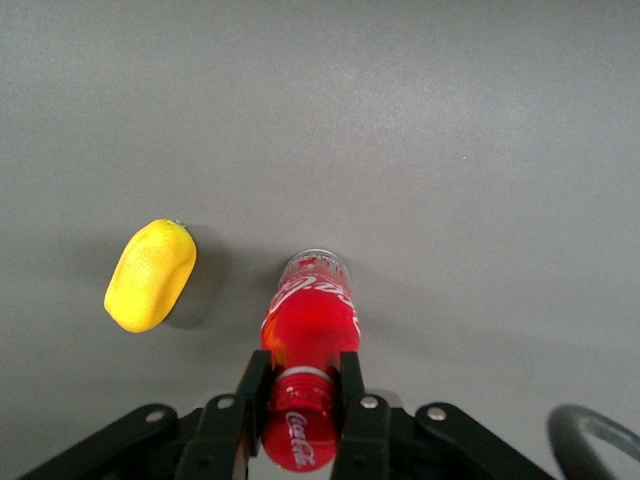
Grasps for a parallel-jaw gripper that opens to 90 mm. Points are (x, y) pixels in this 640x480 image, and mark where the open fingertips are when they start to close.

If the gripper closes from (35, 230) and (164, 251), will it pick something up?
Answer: No

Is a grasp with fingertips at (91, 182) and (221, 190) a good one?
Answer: No

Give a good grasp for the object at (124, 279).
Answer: [[115, 252], [197, 287]]

